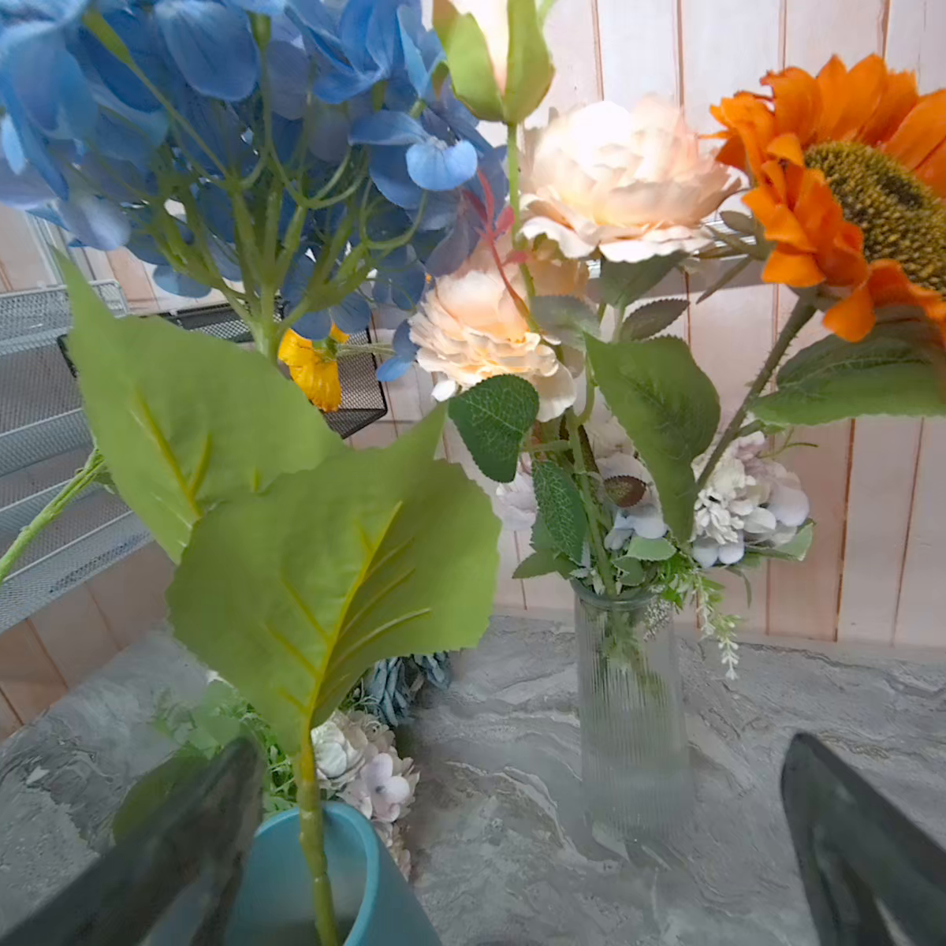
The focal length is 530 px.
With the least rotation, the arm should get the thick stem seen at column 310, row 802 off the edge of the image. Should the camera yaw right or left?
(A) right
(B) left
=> (A) right
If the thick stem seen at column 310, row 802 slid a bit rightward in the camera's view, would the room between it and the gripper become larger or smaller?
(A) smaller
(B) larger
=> (A) smaller
